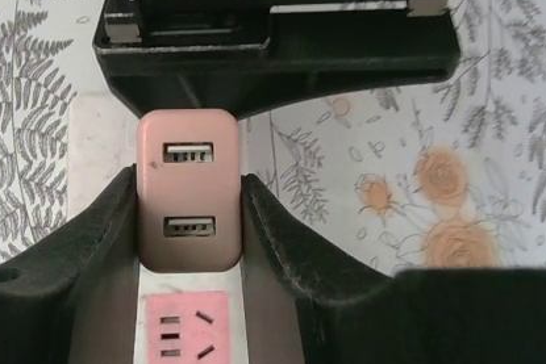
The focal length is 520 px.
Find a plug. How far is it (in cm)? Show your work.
Pixel: (188, 189)
Edge pixels: (189, 109), (189, 272)
Apparent size = 272 - 109 = 163 px
Real size: about 3.9 cm
Distance from the camera = focal length * real size / apparent size = 520 * 3.9 / 163 = 12.4 cm
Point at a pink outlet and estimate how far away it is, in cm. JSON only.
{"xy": [187, 334], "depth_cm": 20.9}
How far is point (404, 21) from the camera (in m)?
0.141
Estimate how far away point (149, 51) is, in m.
0.143
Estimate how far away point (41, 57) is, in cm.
25.6
